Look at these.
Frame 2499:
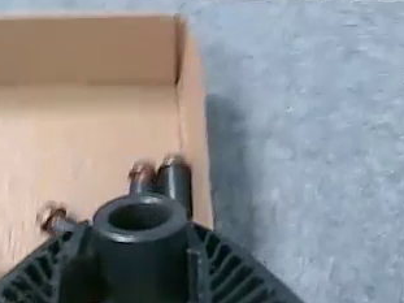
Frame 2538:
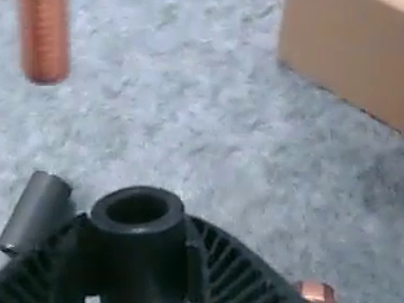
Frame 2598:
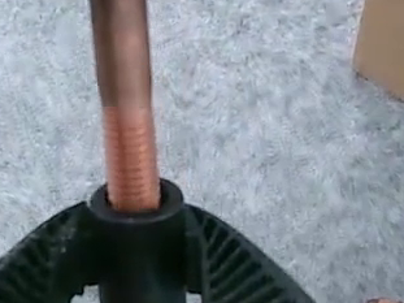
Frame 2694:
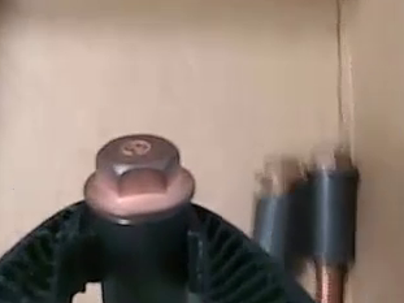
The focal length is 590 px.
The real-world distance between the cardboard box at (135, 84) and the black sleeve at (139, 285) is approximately 0.133 meters.
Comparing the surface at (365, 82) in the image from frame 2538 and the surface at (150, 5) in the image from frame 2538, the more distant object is the surface at (150, 5) in the image from frame 2538.
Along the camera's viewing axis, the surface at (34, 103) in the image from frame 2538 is 0.253 meters out.
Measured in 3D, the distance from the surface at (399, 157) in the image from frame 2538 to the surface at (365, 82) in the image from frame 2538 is 0.033 meters.
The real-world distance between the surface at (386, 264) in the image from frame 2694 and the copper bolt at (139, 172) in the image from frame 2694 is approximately 0.125 meters.
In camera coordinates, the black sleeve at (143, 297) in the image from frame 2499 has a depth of 0.119 meters.
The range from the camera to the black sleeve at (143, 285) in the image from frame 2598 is 0.119 meters.
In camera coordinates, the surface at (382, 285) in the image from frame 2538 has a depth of 0.218 meters.
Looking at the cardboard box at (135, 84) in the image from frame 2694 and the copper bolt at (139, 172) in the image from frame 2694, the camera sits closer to the copper bolt.
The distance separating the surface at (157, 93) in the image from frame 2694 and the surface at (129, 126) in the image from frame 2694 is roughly 0.018 meters.
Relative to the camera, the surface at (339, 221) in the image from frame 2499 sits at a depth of 0.356 meters.
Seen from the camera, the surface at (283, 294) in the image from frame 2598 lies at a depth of 0.103 meters.
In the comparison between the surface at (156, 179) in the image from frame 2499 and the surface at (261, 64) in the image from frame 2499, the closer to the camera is the surface at (156, 179) in the image from frame 2499.
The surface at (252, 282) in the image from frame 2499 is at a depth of 0.106 meters.
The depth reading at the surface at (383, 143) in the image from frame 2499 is 0.386 meters.
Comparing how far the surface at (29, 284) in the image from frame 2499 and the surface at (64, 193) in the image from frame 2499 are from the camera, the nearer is the surface at (29, 284) in the image from frame 2499.
